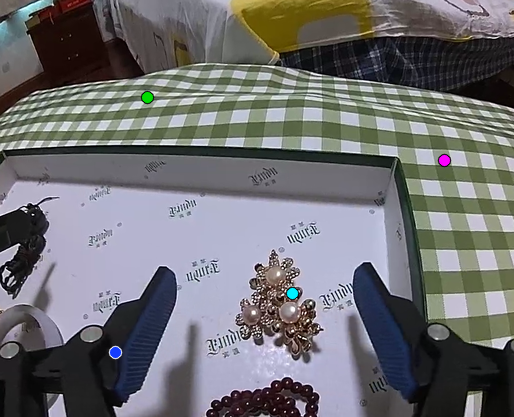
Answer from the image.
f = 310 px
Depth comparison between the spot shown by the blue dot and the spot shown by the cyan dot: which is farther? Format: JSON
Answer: {"value": "spot shown by the cyan dot"}
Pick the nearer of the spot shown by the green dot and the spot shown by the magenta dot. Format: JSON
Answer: {"value": "spot shown by the magenta dot"}
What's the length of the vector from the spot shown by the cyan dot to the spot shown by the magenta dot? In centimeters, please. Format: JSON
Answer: {"value_cm": 15.9}
